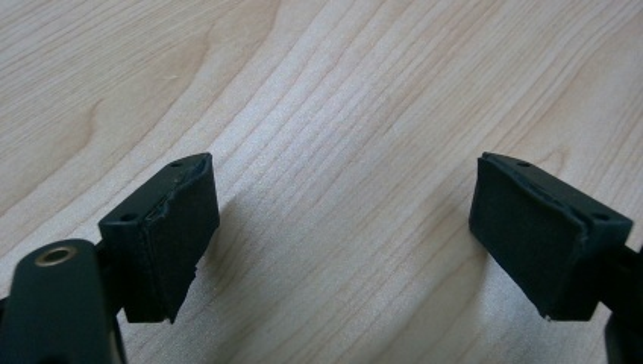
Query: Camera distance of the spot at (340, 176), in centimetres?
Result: Approx. 10.9 cm.
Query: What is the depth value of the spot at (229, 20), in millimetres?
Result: Approx. 137 mm.
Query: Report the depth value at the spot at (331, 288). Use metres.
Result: Approx. 0.096 m.
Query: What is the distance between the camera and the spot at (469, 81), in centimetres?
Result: Approx. 12.5 cm.
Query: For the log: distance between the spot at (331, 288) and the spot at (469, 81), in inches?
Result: Approx. 3.7 in.
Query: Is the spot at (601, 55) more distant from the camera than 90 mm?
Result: Yes.
